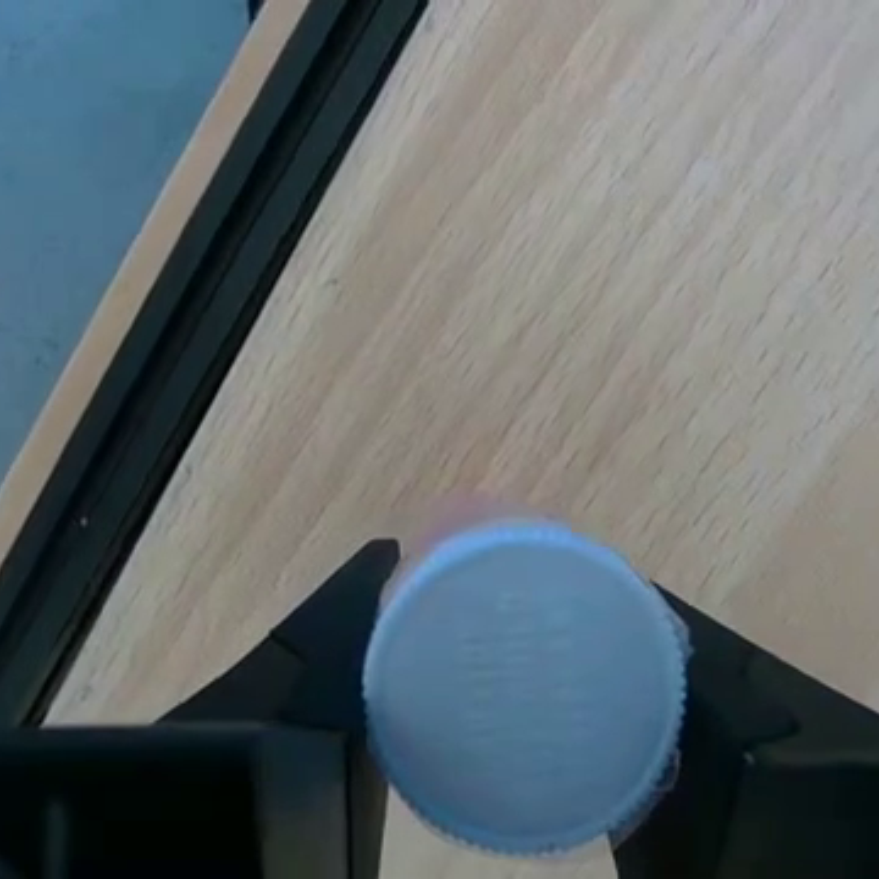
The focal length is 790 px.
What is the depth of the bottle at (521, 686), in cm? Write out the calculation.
Physical span ~ 2.6 cm
Edge pixels: (365, 668), (685, 706)
Span in the image = sqrt((685 - 365)**2 + (706 - 668)**2) = 322 px
Depth = focal length * physical span / span in the image = 790 * 2.6 / 322 = 6.4 cm
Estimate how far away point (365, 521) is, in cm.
14.0
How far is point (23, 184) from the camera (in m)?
0.804
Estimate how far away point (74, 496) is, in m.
0.164
